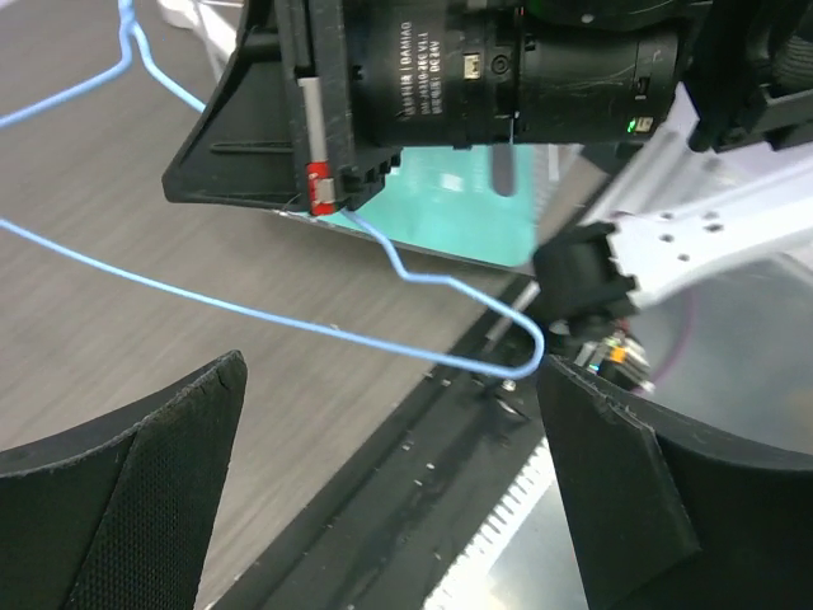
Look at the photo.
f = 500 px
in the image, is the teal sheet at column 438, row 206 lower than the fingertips No.
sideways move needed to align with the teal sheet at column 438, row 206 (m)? 0.038 m right, approximately.
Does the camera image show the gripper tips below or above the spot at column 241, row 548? The gripper tips appear above the spot at column 241, row 548 in the camera image.
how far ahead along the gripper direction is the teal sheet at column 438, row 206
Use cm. That'd be 32.4 cm.
